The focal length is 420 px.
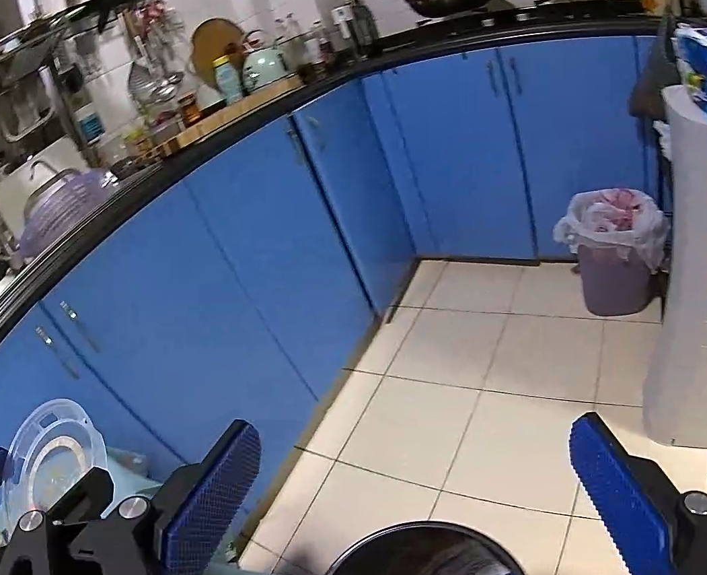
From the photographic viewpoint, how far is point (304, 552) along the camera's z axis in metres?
0.82

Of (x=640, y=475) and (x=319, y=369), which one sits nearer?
(x=640, y=475)

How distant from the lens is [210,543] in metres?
0.08

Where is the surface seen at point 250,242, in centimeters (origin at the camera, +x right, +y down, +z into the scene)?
(-23.5, -10.3, 91.7)

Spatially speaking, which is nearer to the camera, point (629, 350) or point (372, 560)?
point (372, 560)

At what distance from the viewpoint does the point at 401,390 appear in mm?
1116

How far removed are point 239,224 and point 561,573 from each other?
980mm

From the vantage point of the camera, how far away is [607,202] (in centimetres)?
97.1

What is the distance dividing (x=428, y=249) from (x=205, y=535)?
4.880ft

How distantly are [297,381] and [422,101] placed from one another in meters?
0.88

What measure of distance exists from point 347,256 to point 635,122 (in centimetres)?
91.0

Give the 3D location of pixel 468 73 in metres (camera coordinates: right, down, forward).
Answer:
(0.301, -0.605, 1.017)

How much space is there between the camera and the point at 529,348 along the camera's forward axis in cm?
105.9

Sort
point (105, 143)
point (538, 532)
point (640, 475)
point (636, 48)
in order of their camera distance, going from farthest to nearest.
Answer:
point (105, 143)
point (636, 48)
point (538, 532)
point (640, 475)

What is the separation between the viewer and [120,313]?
26.22 inches

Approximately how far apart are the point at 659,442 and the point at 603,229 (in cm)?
54.2

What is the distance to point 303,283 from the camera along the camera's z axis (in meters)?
1.07

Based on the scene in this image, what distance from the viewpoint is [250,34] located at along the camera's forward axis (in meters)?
1.30

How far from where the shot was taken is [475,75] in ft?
3.32

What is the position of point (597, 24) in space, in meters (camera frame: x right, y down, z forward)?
(0.580, -0.683, 0.756)

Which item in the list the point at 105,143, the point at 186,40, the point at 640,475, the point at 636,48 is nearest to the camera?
the point at 640,475

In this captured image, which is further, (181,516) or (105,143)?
(105,143)

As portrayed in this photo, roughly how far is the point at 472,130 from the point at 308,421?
955 millimetres
